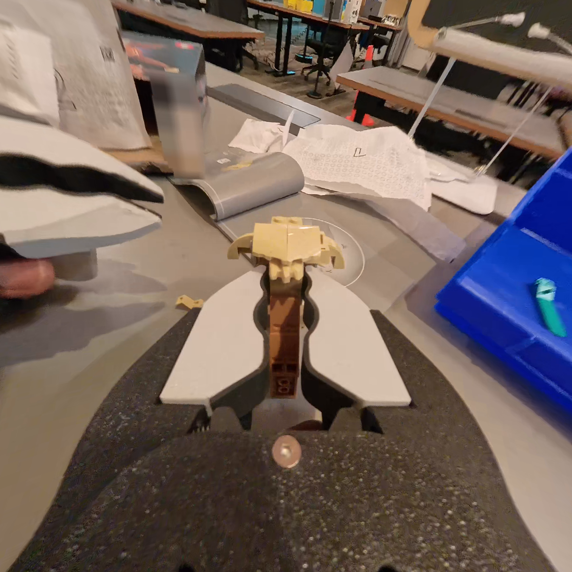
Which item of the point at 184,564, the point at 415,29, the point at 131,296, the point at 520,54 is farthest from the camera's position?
the point at 415,29

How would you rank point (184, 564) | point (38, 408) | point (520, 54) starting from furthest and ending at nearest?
point (520, 54), point (38, 408), point (184, 564)

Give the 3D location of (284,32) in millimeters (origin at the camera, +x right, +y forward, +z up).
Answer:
(-19, 4481, 4726)

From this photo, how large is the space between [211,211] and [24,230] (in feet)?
0.640

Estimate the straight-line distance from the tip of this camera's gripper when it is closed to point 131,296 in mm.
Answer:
137

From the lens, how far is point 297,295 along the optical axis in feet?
0.393

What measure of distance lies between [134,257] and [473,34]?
54.7cm

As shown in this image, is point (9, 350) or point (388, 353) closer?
point (388, 353)

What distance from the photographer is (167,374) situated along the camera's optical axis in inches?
2.71

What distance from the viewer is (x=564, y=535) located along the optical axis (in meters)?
0.143

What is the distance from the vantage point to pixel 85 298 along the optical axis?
188mm

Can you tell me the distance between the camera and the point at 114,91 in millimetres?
278

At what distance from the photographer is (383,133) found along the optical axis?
374 millimetres

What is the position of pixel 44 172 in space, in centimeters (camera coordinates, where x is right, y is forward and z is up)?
(-11.4, 11.3, 5.3)

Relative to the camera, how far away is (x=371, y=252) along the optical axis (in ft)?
0.893

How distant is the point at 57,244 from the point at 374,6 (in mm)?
6520

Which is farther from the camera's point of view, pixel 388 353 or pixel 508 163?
pixel 508 163

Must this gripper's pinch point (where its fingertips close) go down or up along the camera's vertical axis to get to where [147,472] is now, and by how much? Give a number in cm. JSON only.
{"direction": "down", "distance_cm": 4.5}

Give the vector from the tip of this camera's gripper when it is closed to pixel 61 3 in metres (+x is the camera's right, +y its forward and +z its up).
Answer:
(-0.213, 0.084, 0.260)

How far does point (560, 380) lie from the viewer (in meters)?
0.169

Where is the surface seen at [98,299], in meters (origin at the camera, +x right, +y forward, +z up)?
(-0.148, 0.189, -0.011)

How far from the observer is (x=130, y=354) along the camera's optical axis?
0.550 feet

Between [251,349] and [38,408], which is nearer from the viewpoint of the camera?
[251,349]

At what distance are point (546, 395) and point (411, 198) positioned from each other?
25.0 centimetres

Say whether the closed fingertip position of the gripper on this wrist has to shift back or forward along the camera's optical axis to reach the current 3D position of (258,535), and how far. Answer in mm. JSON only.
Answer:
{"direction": "back", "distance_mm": 105}

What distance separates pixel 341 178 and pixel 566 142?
168.4 centimetres

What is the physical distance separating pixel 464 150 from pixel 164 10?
2.643m
